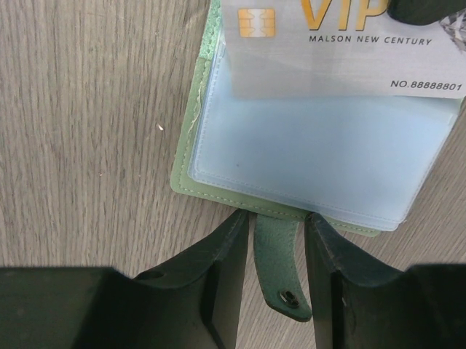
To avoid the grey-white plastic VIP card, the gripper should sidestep left.
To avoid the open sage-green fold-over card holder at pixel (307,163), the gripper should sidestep left.
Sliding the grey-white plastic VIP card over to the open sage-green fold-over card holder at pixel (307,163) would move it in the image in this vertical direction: down.
